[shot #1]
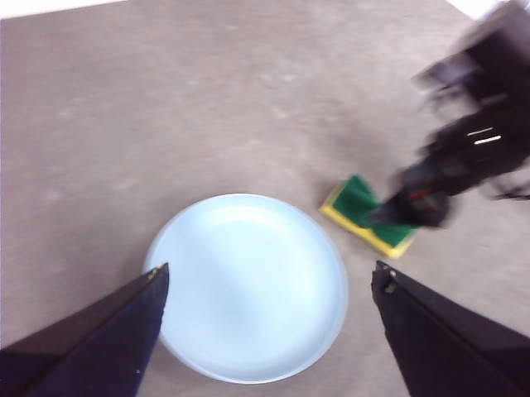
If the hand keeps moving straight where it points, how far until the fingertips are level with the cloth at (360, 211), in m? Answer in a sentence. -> That'd be 0.307 metres.
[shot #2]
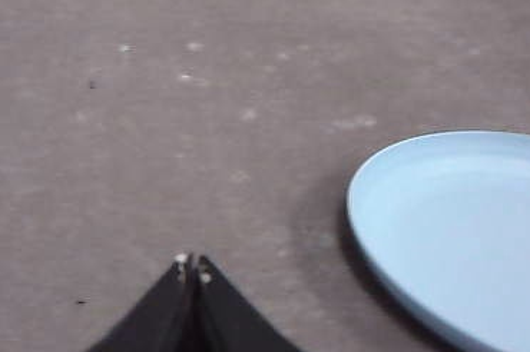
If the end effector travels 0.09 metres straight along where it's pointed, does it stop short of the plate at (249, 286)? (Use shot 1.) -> yes
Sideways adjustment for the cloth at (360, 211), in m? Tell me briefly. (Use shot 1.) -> Estimate: 0.108 metres to the right.
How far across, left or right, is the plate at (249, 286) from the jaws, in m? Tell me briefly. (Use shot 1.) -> 0.023 metres to the left or so.
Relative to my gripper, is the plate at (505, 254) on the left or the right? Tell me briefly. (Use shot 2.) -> Right for the plate at (505, 254).
